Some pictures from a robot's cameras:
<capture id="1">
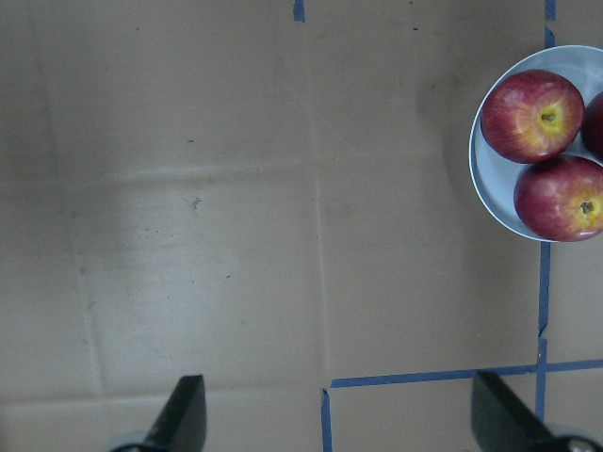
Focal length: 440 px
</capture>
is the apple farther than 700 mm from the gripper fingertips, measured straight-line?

No

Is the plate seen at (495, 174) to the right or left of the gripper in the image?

Right

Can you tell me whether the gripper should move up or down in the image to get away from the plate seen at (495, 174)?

Down

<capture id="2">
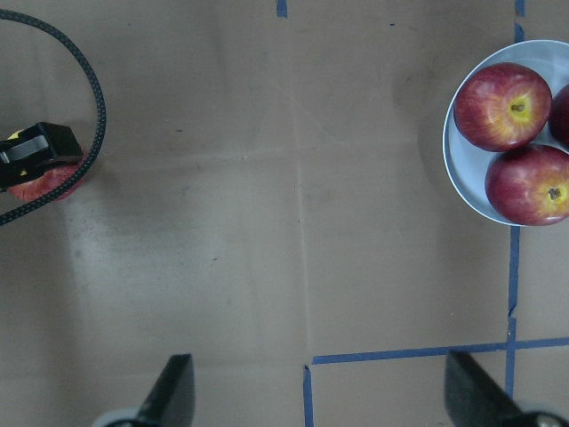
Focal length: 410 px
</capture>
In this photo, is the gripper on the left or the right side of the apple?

Left

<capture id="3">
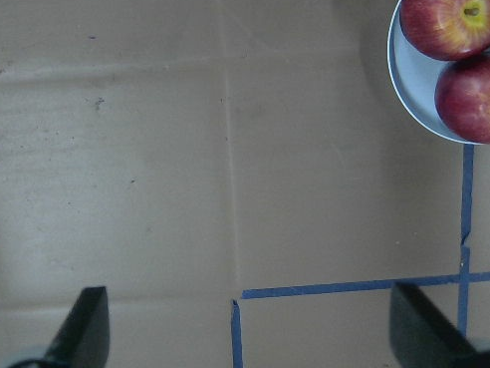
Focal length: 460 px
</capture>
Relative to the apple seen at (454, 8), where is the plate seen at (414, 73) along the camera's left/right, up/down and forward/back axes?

Left by 0 mm, down by 41 mm and forward by 69 mm

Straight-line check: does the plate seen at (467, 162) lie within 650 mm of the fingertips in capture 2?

Yes

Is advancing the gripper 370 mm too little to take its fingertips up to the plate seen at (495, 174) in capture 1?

No

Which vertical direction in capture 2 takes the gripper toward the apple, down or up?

Up

